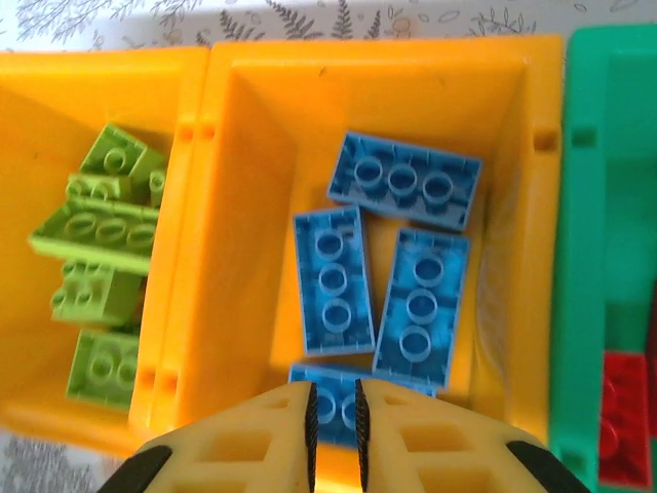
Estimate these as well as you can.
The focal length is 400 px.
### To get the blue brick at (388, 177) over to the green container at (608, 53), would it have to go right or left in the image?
right

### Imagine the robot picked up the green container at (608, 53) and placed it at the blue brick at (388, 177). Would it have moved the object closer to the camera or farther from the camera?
farther

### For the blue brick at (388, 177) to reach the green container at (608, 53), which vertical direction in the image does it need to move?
up

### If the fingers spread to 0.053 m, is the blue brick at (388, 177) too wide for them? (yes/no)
no

